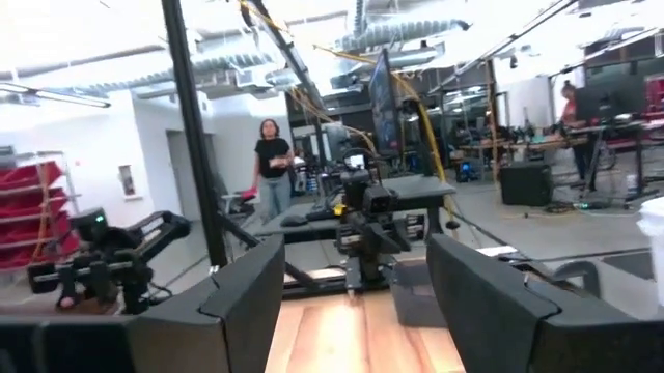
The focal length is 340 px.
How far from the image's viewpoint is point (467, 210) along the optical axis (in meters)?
4.809

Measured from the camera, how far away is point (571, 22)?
4.944 m

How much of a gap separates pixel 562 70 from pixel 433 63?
75.20 inches

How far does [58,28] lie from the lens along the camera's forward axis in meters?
3.759

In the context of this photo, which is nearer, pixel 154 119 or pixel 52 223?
pixel 52 223

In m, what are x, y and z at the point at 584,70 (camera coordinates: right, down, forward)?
(3.705, -1.706, 4.856)

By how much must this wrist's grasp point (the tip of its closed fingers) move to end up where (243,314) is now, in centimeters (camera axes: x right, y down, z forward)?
(-2.8, 0.6, -4.3)

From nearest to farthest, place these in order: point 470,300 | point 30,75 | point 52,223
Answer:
point 470,300, point 52,223, point 30,75

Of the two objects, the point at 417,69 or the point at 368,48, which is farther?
the point at 417,69

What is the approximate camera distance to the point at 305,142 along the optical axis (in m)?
5.220

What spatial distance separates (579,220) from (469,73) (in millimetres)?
3007

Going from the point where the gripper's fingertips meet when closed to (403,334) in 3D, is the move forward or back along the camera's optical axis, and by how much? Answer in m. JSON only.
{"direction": "forward", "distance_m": 0.493}

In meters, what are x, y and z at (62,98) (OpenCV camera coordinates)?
(-3.396, -1.140, 4.260)

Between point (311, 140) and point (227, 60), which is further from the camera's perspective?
point (311, 140)

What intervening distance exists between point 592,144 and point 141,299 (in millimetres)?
5171

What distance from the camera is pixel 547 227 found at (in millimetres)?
3616

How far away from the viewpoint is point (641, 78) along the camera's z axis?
3.731 metres

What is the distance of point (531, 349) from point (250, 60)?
5.033 m

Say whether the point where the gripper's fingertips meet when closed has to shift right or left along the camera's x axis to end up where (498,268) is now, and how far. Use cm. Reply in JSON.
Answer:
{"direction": "right", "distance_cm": 3.0}

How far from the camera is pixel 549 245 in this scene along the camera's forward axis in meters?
3.116

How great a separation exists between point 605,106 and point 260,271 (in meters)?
5.169

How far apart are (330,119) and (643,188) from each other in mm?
4135

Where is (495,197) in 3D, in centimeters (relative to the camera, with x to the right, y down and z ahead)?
(261.5, 14.3, 530.3)

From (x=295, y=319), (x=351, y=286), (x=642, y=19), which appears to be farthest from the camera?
(x=642, y=19)

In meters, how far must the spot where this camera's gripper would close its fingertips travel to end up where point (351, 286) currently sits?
0.711

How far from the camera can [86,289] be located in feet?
1.949

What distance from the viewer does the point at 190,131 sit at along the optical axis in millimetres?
759
